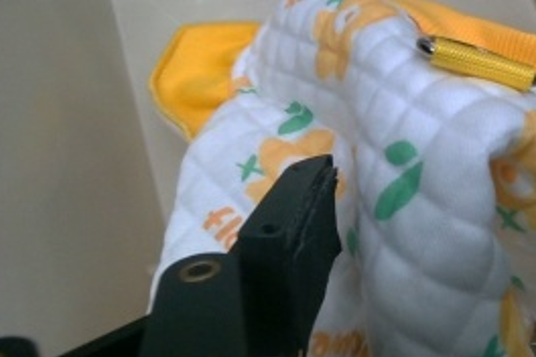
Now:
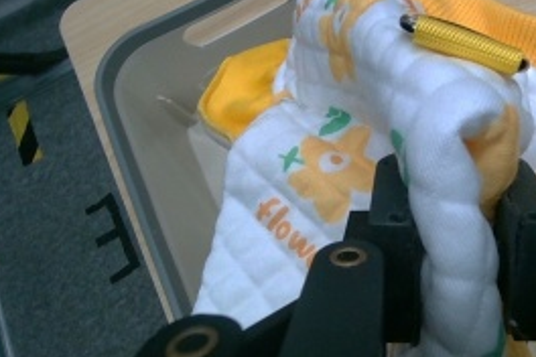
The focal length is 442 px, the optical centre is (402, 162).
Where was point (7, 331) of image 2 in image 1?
out of view
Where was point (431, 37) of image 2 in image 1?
moved
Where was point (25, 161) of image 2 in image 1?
out of view
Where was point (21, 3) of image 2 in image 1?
out of view
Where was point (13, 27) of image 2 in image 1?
out of view
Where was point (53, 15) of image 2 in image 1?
out of view
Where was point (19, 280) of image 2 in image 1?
out of view
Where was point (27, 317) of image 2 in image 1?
out of view
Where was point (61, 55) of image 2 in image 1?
out of view
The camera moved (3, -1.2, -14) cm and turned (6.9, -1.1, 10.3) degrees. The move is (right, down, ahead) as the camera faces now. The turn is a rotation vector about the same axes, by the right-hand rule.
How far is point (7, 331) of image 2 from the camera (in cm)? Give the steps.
Same point in image 1: out of view, so can't triangulate
Depth by eye ≈ 91.4 cm
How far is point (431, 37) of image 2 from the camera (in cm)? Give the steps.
Same point in image 1: it moved, so can't triangulate
Depth by eye ≈ 8.4 cm
